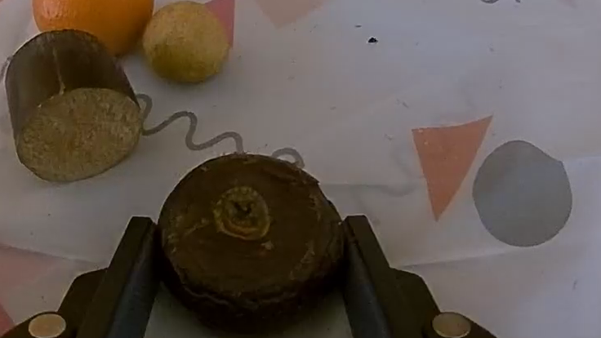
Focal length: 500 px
Which image half, left or right, should the arm drop a lid in so it is on the other side from the part of the thin white cloth at (x=420, y=32)? left
To move the matte tan ball farther from the middle of the picture, which way would it have to go, right or left? left
